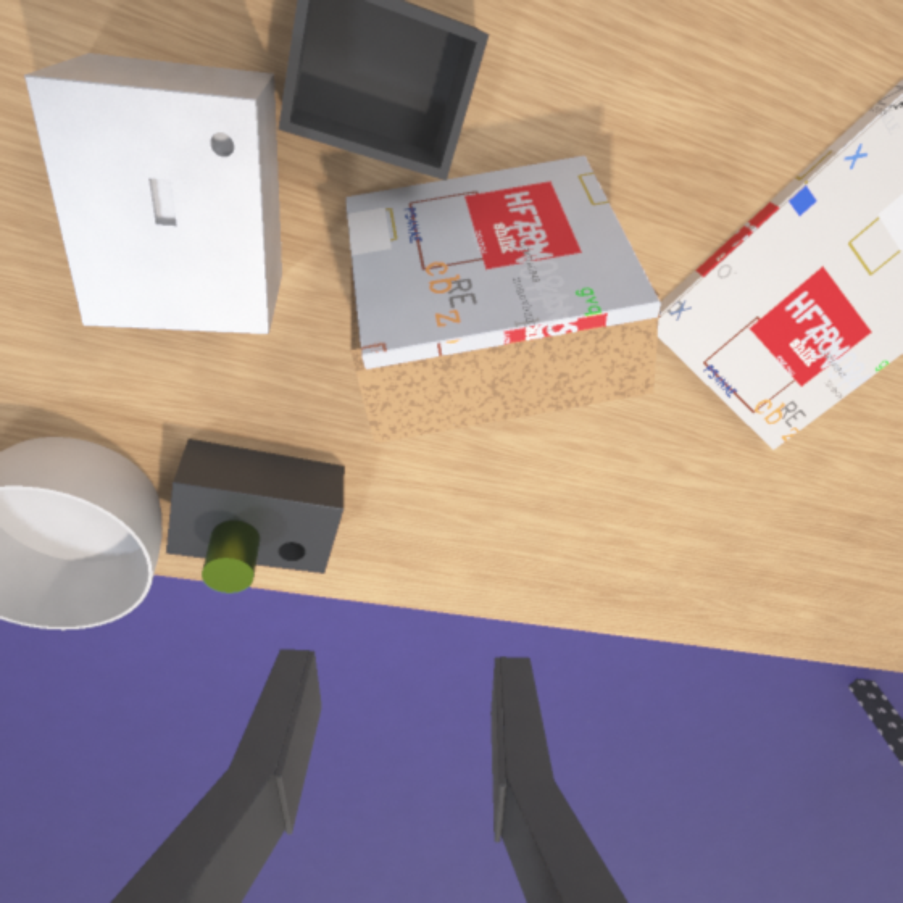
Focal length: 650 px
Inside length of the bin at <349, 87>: 6 centimetres
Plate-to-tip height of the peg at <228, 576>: 3 centimetres
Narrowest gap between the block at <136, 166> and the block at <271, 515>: 10 centimetres
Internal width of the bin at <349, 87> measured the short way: 5 centimetres
